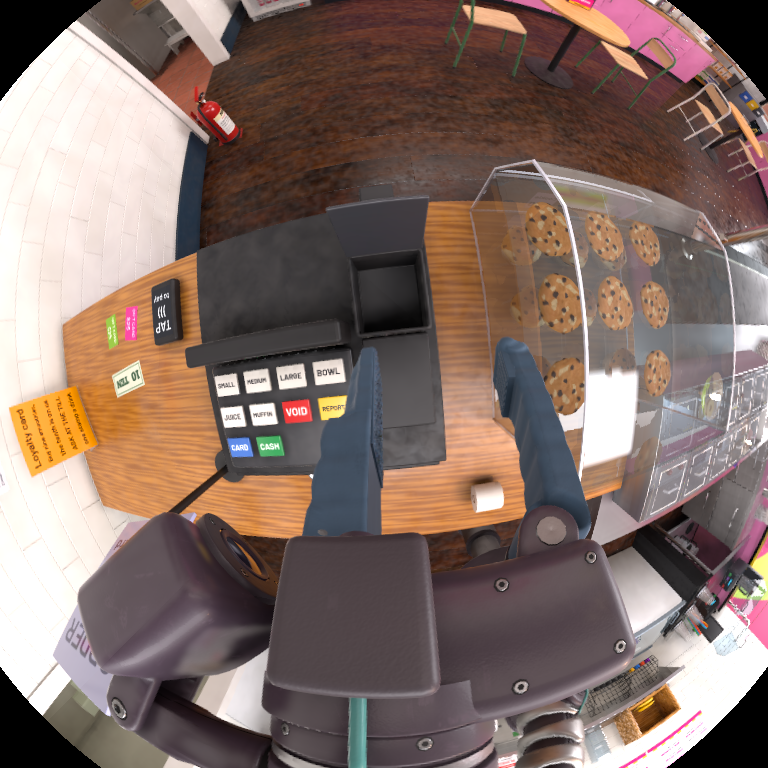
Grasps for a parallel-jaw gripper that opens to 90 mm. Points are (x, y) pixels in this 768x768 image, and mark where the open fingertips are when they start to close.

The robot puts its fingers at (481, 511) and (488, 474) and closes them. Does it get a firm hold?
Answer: Yes

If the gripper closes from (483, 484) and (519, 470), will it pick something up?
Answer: No

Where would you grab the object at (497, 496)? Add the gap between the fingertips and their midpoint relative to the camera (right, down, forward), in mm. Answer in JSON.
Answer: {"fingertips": [[468, 501], [503, 485]], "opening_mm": 77, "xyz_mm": [203, 219, 520]}

